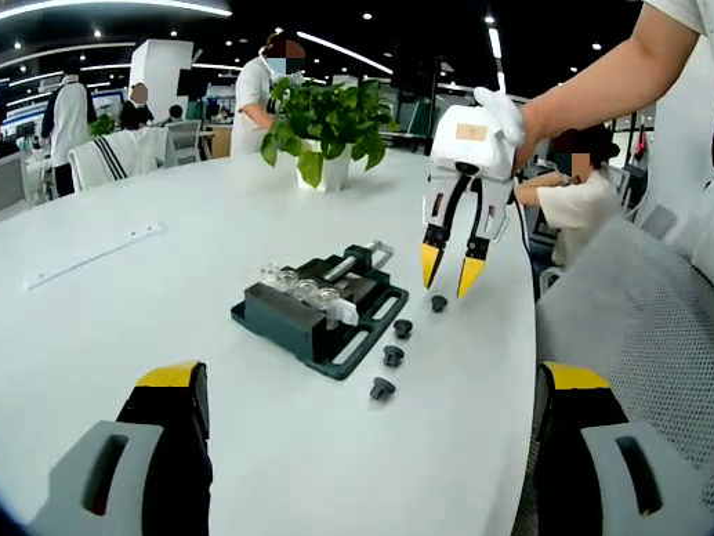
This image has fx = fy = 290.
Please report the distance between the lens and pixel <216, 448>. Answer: It's 15.9 cm away.
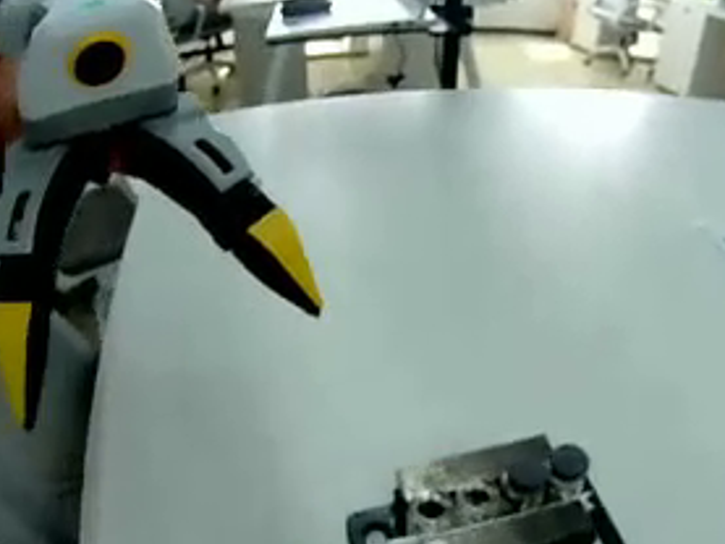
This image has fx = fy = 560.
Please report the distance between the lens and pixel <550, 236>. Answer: It's 50.0 cm away.
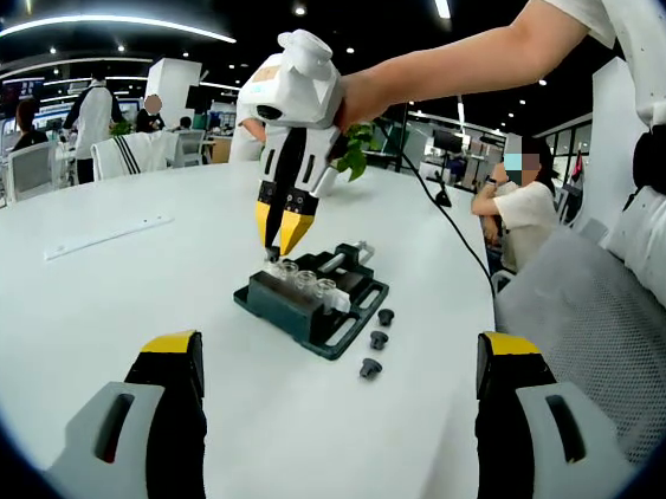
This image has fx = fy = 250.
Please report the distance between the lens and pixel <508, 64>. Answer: It's 16.4 cm away.
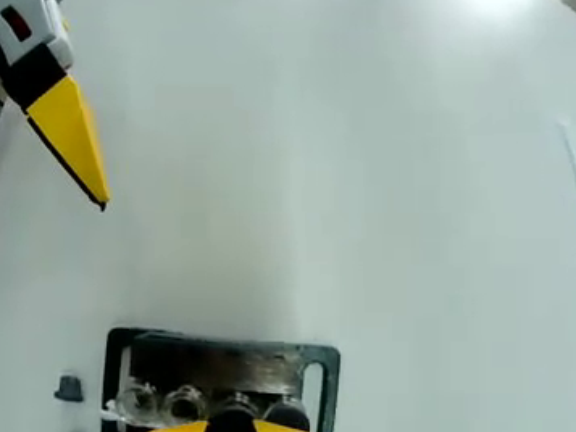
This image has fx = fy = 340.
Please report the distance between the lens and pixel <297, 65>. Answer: It's 26.4 cm away.
